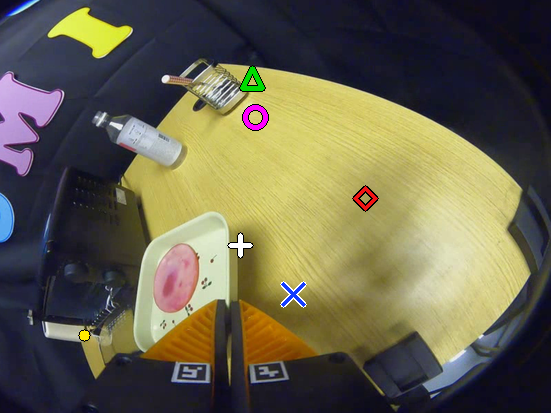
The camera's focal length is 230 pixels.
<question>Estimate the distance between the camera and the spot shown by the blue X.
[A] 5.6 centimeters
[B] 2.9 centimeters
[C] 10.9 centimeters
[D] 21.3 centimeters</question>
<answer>[D]</answer>
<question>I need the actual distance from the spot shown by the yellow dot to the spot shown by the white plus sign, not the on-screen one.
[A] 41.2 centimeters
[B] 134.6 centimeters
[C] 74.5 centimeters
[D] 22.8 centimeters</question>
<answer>[C]</answer>
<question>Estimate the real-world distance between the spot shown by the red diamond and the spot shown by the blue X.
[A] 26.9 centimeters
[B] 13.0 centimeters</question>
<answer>[B]</answer>
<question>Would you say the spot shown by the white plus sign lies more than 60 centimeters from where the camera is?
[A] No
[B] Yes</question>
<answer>[A]</answer>
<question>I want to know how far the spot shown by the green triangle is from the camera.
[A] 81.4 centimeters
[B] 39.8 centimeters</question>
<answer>[B]</answer>
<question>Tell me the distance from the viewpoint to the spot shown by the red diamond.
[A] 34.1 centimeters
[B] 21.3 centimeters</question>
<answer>[B]</answer>
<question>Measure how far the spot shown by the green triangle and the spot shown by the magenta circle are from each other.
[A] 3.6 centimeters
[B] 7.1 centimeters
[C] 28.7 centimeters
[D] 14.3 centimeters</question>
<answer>[D]</answer>
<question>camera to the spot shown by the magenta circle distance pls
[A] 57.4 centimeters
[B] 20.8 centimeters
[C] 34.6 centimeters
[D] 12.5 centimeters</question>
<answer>[C]</answer>
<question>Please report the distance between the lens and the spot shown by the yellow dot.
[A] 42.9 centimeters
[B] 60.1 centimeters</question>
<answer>[A]</answer>
